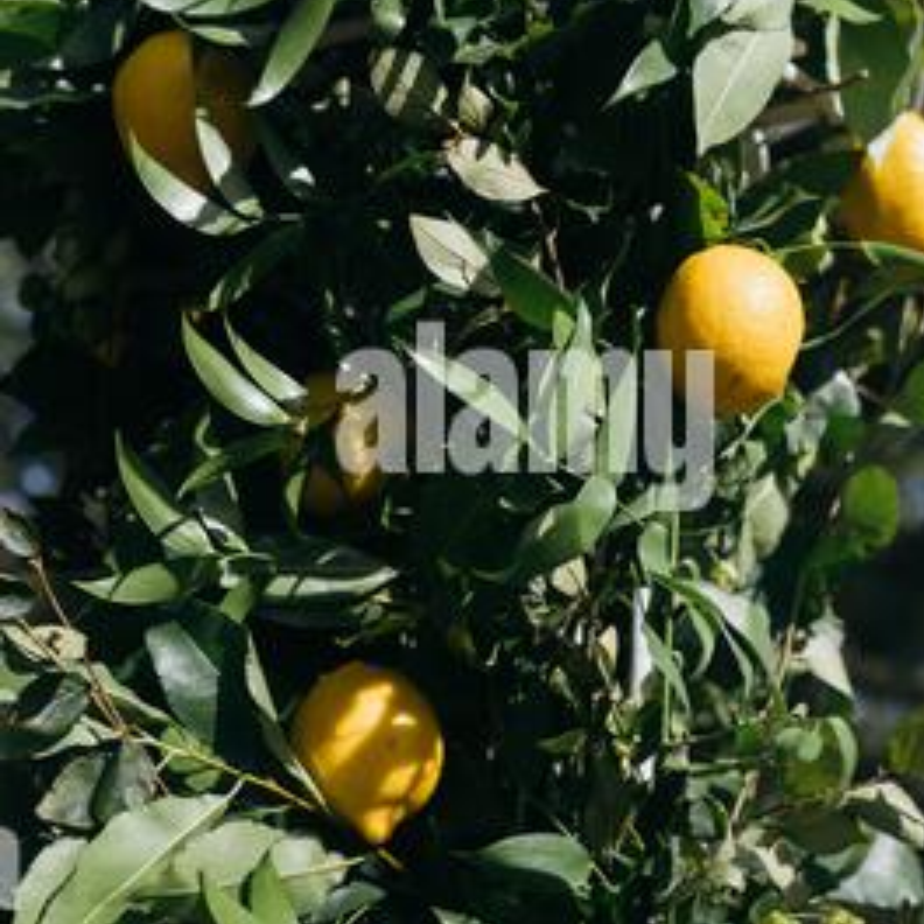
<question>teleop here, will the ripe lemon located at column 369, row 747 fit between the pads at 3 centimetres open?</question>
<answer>no</answer>
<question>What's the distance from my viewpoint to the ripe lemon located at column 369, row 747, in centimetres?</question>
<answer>About 137.6 centimetres.</answer>
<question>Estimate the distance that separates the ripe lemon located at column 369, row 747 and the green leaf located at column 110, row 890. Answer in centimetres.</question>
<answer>Looks like 14.5 centimetres.</answer>
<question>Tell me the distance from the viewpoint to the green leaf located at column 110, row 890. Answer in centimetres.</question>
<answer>About 130.0 centimetres from the camera.</answer>
